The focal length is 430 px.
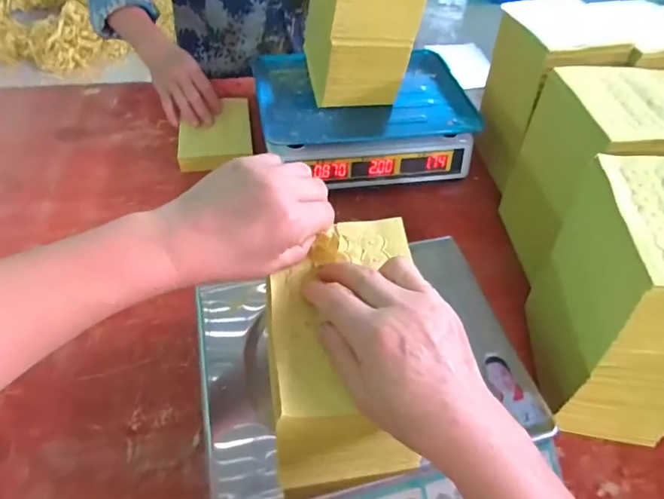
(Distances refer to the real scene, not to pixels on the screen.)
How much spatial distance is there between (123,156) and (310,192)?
536 mm

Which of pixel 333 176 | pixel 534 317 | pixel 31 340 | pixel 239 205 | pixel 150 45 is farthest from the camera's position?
pixel 150 45

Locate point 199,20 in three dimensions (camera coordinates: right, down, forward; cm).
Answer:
(-27.8, -47.7, 90.6)

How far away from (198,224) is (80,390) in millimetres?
319

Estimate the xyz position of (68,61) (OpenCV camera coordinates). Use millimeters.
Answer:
(-1366, -975, 2251)

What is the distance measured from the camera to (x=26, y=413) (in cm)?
45.5

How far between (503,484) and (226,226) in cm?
21.8

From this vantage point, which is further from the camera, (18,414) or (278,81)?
(278,81)

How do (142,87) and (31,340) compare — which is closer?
(31,340)

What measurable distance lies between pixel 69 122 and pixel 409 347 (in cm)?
75.3

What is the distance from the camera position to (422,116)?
672mm

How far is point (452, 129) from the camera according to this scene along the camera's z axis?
0.656 metres

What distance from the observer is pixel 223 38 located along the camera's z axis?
0.903m

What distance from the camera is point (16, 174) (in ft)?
2.208

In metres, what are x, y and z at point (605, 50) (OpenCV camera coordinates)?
(0.356, -0.258, 0.563)

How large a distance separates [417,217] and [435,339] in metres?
0.405

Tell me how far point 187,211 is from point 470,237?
1.498ft

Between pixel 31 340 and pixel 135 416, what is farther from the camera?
pixel 135 416

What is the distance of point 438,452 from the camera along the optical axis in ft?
0.793

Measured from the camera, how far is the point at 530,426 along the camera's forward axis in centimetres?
37.5

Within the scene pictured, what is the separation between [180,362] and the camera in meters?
0.504

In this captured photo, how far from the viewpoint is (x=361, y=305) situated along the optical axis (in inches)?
10.85

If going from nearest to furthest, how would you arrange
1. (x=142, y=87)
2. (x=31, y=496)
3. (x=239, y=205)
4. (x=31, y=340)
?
(x=31, y=340) → (x=239, y=205) → (x=31, y=496) → (x=142, y=87)
